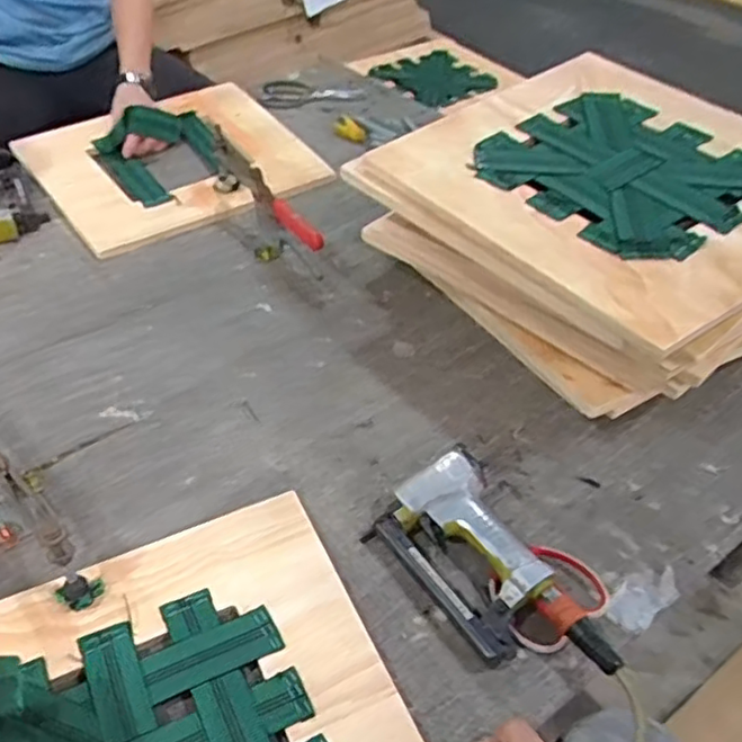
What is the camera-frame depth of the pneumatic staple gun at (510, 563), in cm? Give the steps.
Edges: (448, 450), (616, 675)
Physical size parallel to the image plane ≈ 26.4 cm
Size in pixels = √((616 − 448)² + (675 − 450)²) = 281 px
Focal length ≈ 710 px
Distance = focal length × physical size / size in pixels = 710 × 26.4 / 281 = 66.7 cm
